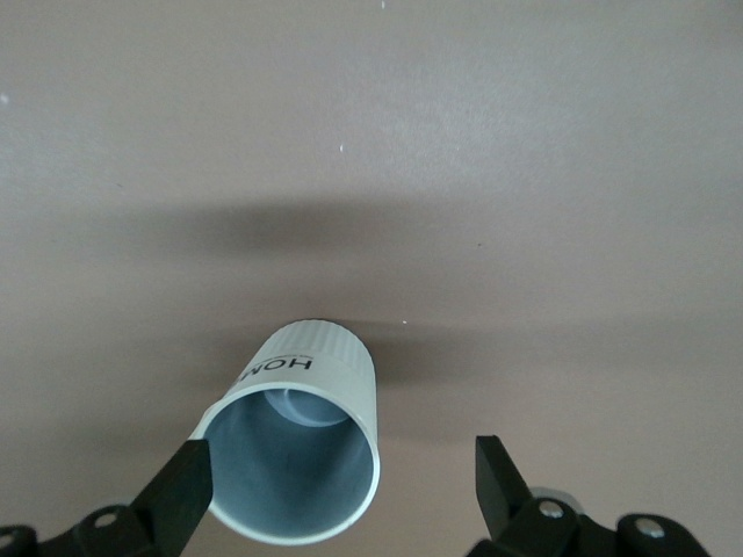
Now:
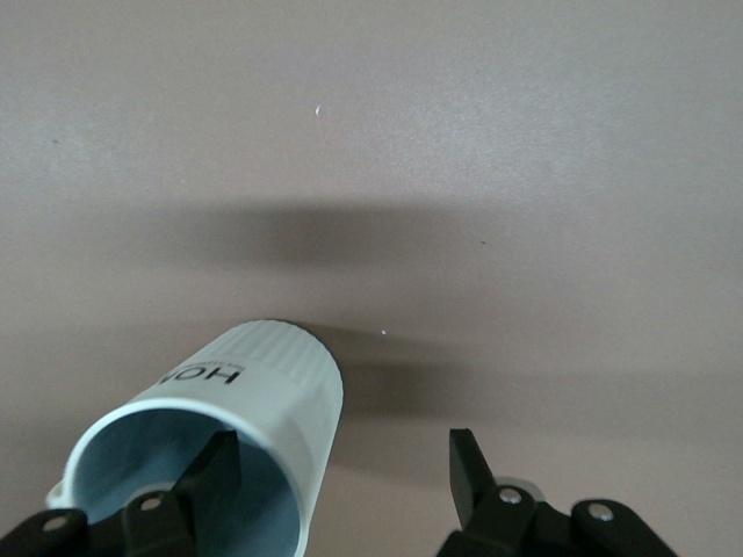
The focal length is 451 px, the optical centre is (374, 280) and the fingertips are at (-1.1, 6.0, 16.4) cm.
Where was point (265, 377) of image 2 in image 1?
[329, 363]
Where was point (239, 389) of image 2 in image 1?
[317, 373]
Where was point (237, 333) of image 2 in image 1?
[291, 331]
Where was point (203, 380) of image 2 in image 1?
[288, 368]
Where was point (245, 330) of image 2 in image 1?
[296, 328]
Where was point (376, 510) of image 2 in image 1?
[408, 467]
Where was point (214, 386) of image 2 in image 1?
[299, 372]
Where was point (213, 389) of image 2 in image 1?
[299, 374]
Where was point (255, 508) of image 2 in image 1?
[326, 465]
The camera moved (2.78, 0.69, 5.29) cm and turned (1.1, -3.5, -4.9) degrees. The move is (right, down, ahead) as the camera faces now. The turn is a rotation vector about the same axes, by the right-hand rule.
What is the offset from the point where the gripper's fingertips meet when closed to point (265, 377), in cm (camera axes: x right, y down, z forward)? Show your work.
In image 1: (329, 363)
Lens distortion: small
With the camera's turn undone = (329, 363) rotated by (-1.1, 3.5, 4.9) degrees = (349, 369)
Shift in x = 349 - 265 = 84 px
Pixels from centre = 349 - 374 = -25 px
Depth = (focal length * move right - pixels from centre * move ahead) / shift = (451 * 2.78 - (-25) * 5.29) / 84 = (1253.78 - (-132.25)) / 84 = 1386.03 / 84 = 16.5 cm
Right of the camera = (x - centre x) * depth / focal length = (265 - 374) * 16.5 / 451 = -4.0 cm
Down from the camera = (y - centre y) * depth / focal length = (377 - 280) * 16.5 / 451 = 3.5 cm
Offset = (right, down, depth) - fingertips = (-4.0, 3.5, 16.5) - (-1.1, 6.0, 16.4) = (-2.9, -2.5, 0.1) cm
Between the fingers? no
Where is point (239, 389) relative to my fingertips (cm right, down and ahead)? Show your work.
In image 1: (317, 373)
Lens distortion: small
With the camera's turn undone = (317, 373) rotated by (-1.1, 3.5, 4.9) degrees = (337, 377)
Shift in x = 337 - 239 = 98 px
Pixels from centre = 337 - 374 = -37 px
Depth = (focal length * move right - pixels from centre * move ahead) / shift = (451 * 2.78 - (-37) * 5.29) / 98 = (1253.78 - (-195.73)) / 98 = 1449.51 / 98 = 14.8 cm
Right of the camera = (x - centre x) * depth / focal length = (239 - 374) * 14.8 / 451 = -4.4 cm
Down from the camera = (y - centre y) * depth / focal length = (389 - 280) * 14.8 / 451 = 3.6 cm
Offset = (right, down, depth) - fingertips = (-4.4, 3.6, 14.8) - (-1.1, 6.0, 16.4) = (-3.3, -2.4, -1.6) cm
Between the fingers? no
